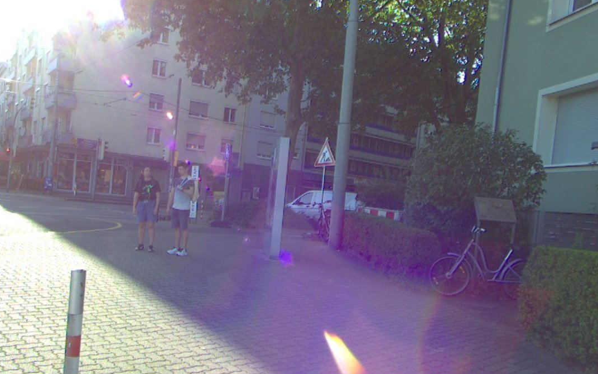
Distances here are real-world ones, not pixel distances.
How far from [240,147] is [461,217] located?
136ft

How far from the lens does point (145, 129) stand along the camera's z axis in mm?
44950

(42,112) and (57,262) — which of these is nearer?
(57,262)

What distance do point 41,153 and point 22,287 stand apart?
144 feet

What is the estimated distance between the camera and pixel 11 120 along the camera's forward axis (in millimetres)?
62997

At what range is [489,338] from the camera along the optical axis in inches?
248

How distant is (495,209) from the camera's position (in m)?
9.46

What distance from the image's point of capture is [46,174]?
142ft

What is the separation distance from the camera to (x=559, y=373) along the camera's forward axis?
5.28m

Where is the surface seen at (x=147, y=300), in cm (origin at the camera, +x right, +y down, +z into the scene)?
(-183, 131, 641)

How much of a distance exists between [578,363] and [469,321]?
5.74ft

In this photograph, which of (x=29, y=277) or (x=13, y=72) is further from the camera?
(x=13, y=72)

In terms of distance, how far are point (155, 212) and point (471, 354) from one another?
21.7ft

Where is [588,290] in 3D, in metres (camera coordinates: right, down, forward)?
(2.53, 0.89, 5.19)

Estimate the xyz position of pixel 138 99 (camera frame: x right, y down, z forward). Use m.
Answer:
(-13.26, -6.96, 44.54)

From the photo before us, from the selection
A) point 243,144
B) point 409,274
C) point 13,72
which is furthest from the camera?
point 13,72

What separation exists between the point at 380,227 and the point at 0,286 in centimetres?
698

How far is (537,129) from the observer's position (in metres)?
12.6

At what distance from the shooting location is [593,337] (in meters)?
5.13

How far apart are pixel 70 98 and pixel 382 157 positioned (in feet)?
120

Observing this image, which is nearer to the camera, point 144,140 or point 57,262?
point 57,262

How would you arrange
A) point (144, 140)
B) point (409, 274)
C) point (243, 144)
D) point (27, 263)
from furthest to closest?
point (243, 144) → point (144, 140) → point (409, 274) → point (27, 263)

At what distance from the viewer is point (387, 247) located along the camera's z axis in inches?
394
